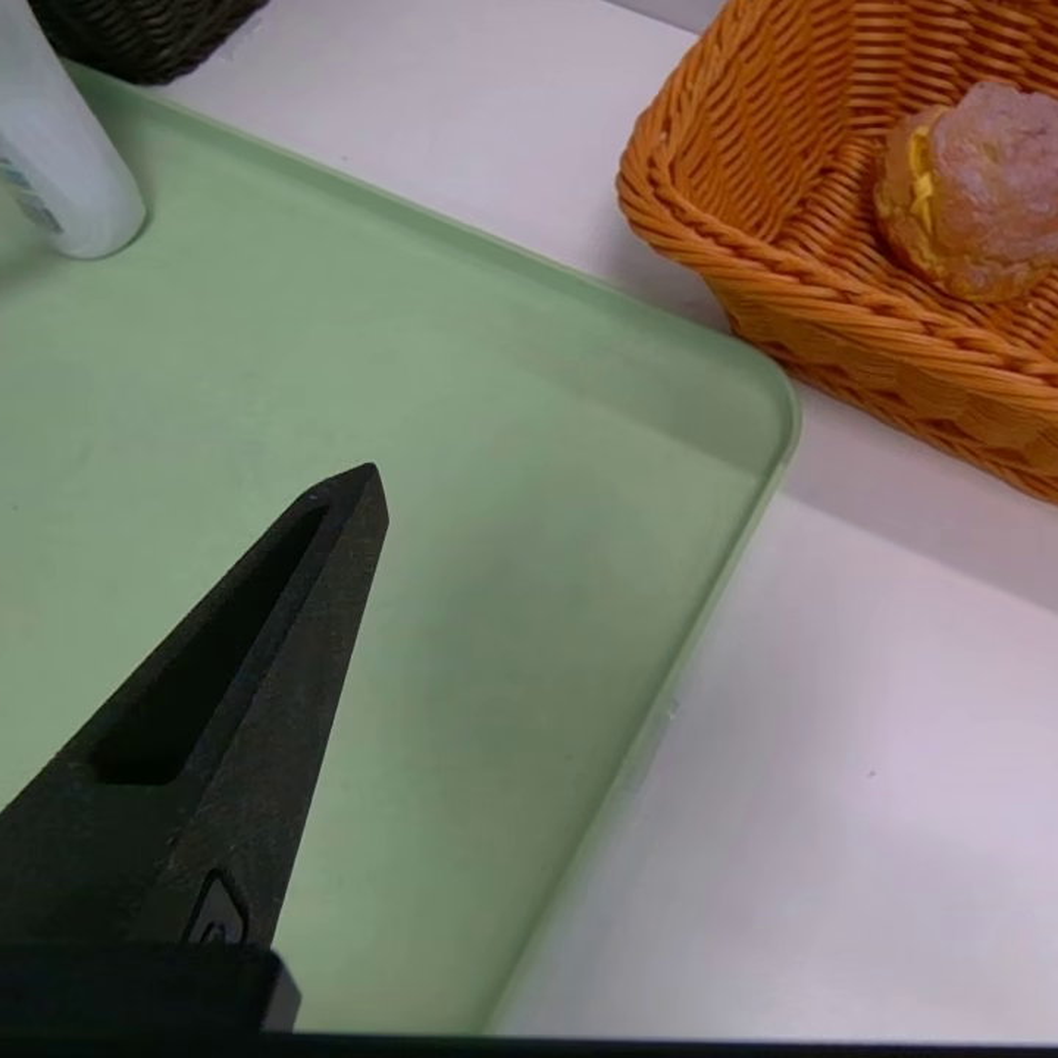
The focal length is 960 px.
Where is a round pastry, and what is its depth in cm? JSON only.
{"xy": [988, 174], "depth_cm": 32.0}
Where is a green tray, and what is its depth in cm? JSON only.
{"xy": [28, 428], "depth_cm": 32.6}
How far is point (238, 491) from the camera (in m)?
0.32
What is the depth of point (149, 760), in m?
0.08
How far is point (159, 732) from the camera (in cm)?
8.0
